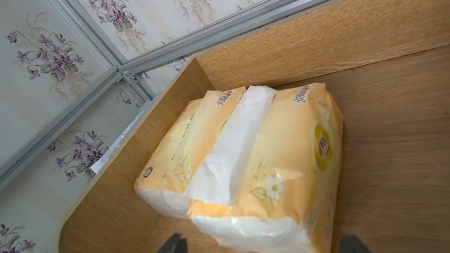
lateral correction for the loose white sheet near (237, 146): left: 1.5 cm
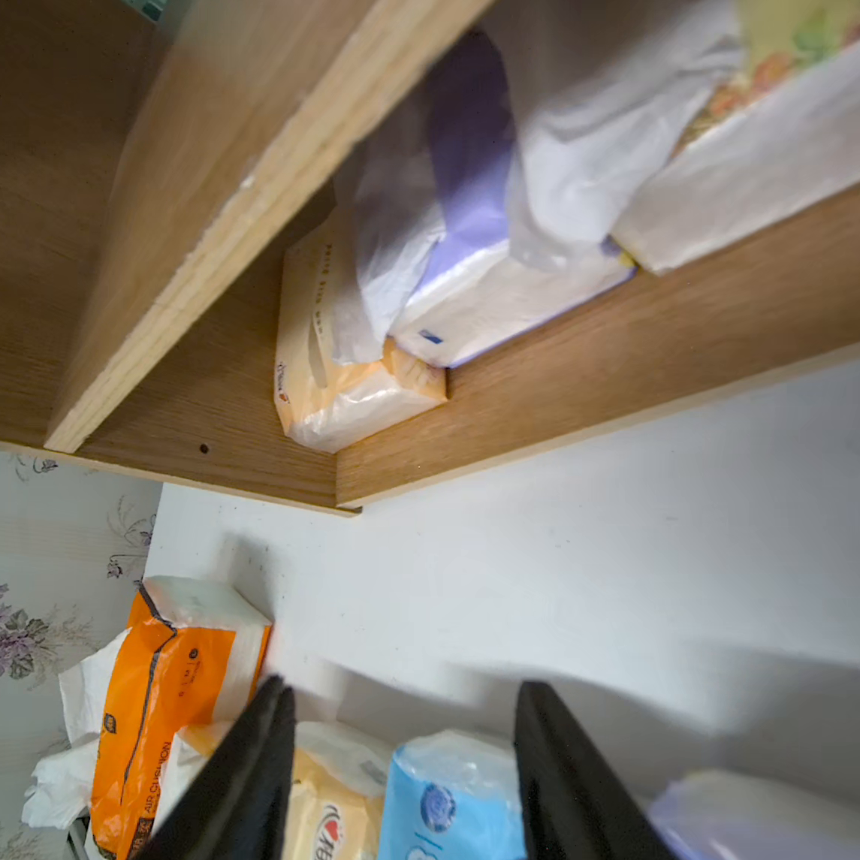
lateral correction for the purple pack near (472, 230): right: 2.6 cm
